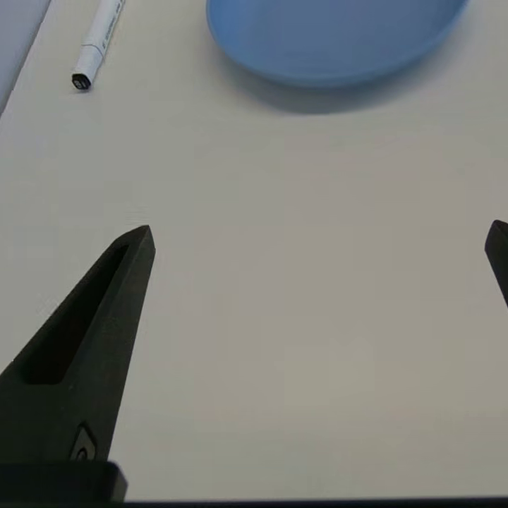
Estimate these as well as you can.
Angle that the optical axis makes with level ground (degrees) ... 59
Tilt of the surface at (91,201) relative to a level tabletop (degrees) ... 0
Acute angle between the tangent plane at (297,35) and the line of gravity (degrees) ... 89
